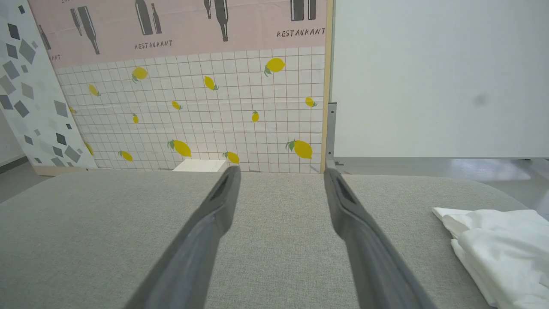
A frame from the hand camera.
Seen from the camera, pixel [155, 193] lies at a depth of forty centimetres.
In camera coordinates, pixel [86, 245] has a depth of twenty-nine centimetres.
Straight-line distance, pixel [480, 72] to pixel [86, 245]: one hundred thirty-seven centimetres.
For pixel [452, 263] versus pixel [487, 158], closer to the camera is pixel [452, 263].
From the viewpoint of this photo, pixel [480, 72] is eighty-seven centimetres away.
